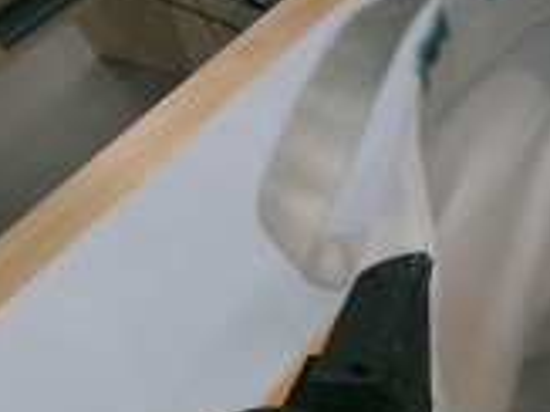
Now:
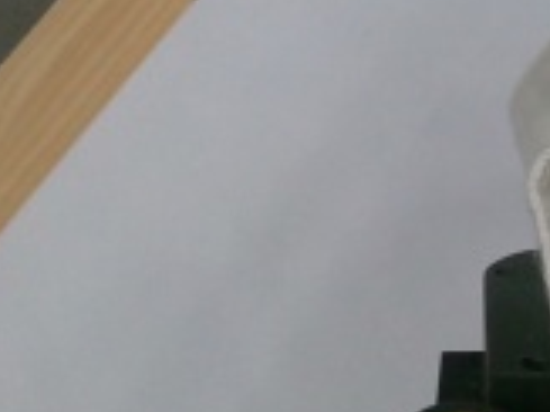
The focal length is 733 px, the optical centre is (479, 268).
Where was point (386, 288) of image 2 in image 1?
[214, 343]
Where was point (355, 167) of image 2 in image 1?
[205, 279]
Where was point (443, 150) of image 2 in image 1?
[260, 264]
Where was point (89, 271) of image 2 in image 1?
[15, 361]
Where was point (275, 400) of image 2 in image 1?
out of view
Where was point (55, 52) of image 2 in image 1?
[16, 246]
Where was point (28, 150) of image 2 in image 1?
out of view
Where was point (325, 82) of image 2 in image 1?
[193, 236]
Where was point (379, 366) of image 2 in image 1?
[203, 387]
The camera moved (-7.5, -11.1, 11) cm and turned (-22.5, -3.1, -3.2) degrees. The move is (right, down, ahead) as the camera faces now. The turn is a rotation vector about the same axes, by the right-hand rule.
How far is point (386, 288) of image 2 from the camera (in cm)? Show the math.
Same point in image 1: (214, 343)
Lens distortion: small
Without the rotation = (214, 343) rotated by (22.5, 3.1, 3.2) degrees = (253, 35)
Shift in y = 35 - 288 = -253 px
Pixels from centre = 35 - 268 = -233 px
Depth = (focal length * move down - pixels from centre * move ahead) / shift = (733 * (-11.1) - (-233) * 11) / (-253) = (-8136.3 - (-2563)) / (-253) = -5573.3 / (-253) = 22.0 cm
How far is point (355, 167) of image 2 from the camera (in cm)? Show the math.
Same point in image 1: (205, 279)
Lens distortion: small
Without the rotation = (205, 279) rotated by (22.5, 3.1, 3.2) degrees = (238, -36)
Shift in y = -36 - 167 = -203 px
Pixels from centre = -36 - 268 = -304 px
Depth = (focal length * move down - pixels from centre * move ahead) / shift = (733 * (-11.1) - (-304) * 11) / (-203) = (-8136.3 - (-3344)) / (-203) = -4792.3 / (-203) = 23.6 cm
